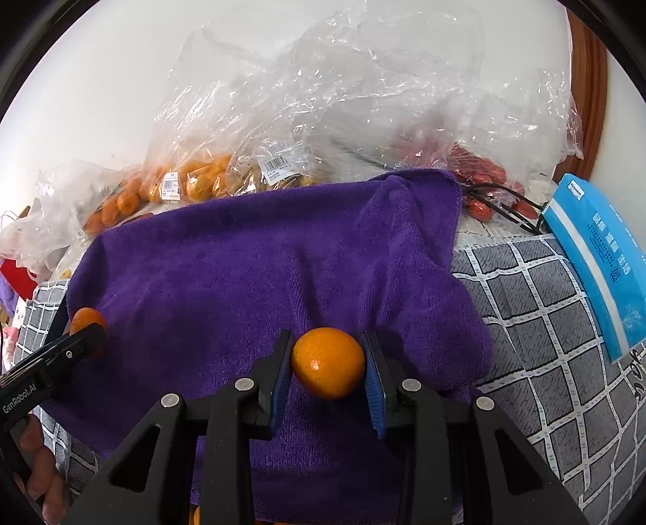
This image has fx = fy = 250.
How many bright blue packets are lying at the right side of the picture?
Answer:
One
What distance separates the purple towel at pixel (250, 266) from the camera?
Answer:
181 mm.
Depth reading at the surface at (133, 310)?
Answer:
163 mm.
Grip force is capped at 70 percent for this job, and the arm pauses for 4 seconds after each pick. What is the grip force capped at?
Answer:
70 percent
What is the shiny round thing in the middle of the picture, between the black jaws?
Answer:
A small orange citrus fruit
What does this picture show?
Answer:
A black gripper is positioned around a small orange fruit on a purple towel, with clear plastic bags of produce behind it and a blue packet on a grey checked cloth to the right.
